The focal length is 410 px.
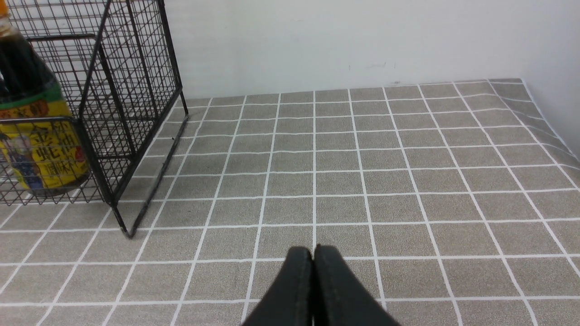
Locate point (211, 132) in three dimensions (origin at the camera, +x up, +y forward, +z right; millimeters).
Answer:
(46, 497, -106)

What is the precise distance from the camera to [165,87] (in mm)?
503

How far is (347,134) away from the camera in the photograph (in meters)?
0.47

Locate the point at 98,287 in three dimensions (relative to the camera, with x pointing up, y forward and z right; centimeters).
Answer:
(-8.9, 31.3, -15.2)

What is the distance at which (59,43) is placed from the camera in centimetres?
51.5

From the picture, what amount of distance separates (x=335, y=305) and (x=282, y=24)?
48.4 cm

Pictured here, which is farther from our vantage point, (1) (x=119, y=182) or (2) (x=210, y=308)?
(1) (x=119, y=182)

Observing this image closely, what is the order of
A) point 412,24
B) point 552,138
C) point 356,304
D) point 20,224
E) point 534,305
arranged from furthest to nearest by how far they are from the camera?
point 412,24 > point 552,138 > point 20,224 > point 534,305 > point 356,304

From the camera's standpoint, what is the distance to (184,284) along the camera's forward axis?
1.011 ft

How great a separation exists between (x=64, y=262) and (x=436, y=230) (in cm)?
30.4

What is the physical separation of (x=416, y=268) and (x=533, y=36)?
0.39 meters

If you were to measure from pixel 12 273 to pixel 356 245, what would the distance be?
278 mm

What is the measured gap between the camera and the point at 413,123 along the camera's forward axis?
1.562 feet

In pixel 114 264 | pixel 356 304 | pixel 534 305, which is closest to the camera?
pixel 356 304

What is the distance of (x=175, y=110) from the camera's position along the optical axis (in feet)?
1.81

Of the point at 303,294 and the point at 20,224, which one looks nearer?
the point at 303,294

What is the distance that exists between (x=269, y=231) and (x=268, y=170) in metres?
0.09

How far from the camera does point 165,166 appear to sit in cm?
44.2

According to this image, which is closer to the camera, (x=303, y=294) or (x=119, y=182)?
(x=303, y=294)

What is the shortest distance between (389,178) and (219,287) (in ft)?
0.62

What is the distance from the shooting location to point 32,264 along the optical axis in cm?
33.8

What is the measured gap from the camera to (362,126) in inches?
18.95

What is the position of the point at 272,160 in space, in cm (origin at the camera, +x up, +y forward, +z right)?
(1.0, 43.6, -2.8)
